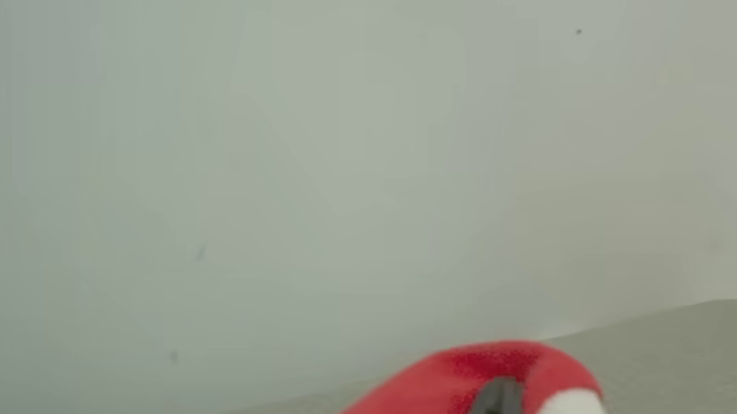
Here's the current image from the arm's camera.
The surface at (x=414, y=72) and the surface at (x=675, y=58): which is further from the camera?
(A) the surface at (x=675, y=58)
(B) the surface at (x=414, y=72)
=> (A) the surface at (x=675, y=58)
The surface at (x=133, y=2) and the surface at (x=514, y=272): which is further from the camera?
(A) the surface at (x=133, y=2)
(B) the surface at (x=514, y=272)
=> (B) the surface at (x=514, y=272)
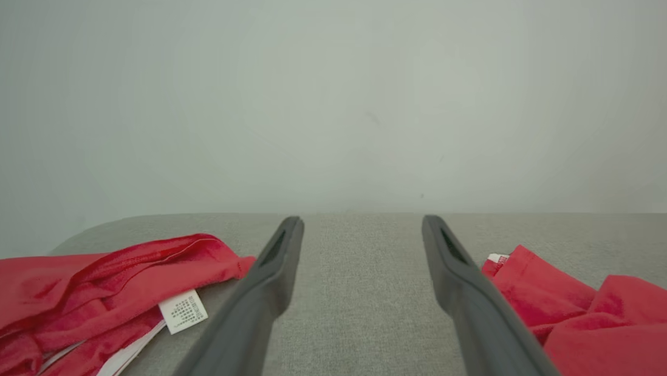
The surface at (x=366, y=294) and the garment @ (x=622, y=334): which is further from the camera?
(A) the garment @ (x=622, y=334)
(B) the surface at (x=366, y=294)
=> (B) the surface at (x=366, y=294)
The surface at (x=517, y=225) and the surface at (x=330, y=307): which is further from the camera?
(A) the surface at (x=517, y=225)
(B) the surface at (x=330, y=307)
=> (A) the surface at (x=517, y=225)
